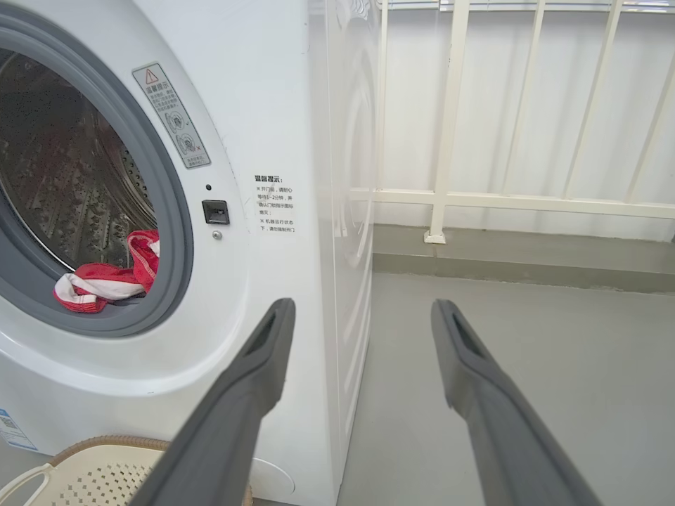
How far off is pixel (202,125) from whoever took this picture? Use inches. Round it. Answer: 12in
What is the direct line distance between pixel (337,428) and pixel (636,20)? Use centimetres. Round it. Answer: 141cm
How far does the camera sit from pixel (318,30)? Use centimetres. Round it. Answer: 25cm
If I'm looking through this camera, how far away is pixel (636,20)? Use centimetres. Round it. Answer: 99cm
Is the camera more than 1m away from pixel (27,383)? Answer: No
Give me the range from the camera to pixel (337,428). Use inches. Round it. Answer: 18in
